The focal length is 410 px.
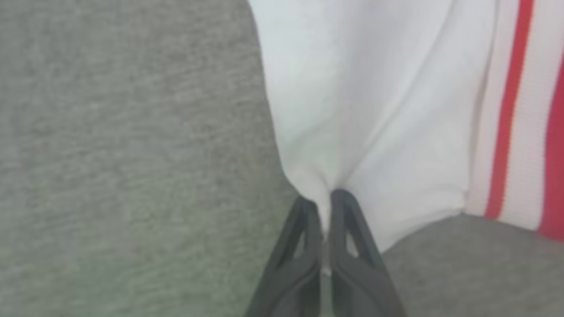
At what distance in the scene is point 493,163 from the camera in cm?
10.1

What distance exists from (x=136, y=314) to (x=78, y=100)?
0.06 meters

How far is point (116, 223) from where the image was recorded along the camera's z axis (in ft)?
0.35

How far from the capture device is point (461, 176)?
102 mm

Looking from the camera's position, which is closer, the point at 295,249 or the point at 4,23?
the point at 295,249

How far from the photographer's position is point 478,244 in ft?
0.33

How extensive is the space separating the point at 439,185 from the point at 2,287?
11.1 centimetres

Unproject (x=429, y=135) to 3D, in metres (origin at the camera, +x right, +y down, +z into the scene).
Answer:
(0.038, -0.006, 0.102)

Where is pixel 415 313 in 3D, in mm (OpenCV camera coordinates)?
(34, 40, 101)

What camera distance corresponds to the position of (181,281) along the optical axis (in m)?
0.10

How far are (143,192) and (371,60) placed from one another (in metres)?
0.07

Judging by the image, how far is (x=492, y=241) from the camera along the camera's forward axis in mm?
101

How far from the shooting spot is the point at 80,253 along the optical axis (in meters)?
0.11

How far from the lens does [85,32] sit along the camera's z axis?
11.2 cm

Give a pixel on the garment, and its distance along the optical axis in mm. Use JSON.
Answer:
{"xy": [388, 52], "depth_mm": 103}

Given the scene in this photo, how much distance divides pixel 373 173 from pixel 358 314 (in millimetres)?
41

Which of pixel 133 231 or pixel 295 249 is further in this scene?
pixel 133 231
